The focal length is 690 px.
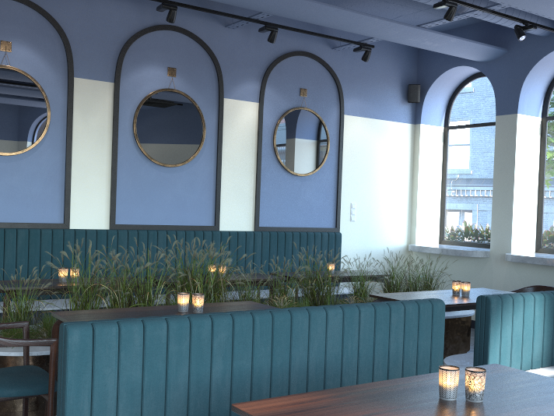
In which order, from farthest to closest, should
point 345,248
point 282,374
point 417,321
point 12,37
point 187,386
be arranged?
point 345,248 > point 12,37 > point 417,321 > point 282,374 > point 187,386

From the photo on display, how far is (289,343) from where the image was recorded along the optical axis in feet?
11.1

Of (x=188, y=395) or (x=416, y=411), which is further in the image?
(x=188, y=395)

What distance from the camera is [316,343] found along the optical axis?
11.4 ft

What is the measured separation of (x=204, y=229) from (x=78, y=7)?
2.68m

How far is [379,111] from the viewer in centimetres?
932

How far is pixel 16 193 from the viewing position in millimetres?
6763

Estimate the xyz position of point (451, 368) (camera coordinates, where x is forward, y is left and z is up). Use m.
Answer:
(2.62, -0.67, -0.62)

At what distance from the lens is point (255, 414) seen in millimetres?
2318

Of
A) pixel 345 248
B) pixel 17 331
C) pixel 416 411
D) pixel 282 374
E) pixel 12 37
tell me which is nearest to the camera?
pixel 416 411

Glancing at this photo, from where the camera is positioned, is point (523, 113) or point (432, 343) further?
point (523, 113)

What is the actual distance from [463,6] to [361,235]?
3331mm

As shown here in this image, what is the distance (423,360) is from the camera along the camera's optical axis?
12.8 feet

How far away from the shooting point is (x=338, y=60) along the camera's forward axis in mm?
8921

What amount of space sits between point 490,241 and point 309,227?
7.44ft

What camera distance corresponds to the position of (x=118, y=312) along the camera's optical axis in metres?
4.35

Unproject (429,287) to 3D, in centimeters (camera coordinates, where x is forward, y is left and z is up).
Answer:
(708, -158, -82)

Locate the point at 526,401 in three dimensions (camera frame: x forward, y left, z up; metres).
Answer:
(2.59, -0.95, -0.74)

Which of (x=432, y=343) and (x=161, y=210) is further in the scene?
(x=161, y=210)

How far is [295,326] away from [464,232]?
662 cm

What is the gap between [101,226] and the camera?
7.24 metres

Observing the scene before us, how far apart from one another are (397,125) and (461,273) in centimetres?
220

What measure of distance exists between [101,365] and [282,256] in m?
5.61
